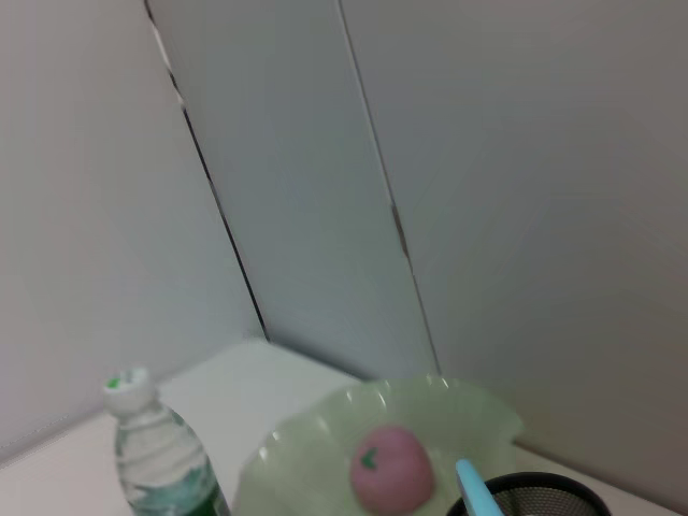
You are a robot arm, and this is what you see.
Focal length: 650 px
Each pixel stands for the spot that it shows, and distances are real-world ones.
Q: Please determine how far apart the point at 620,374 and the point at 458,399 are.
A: Approximately 15.6 cm.
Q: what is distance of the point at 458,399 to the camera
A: Approximately 53.9 cm.
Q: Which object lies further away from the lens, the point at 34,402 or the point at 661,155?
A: The point at 34,402.
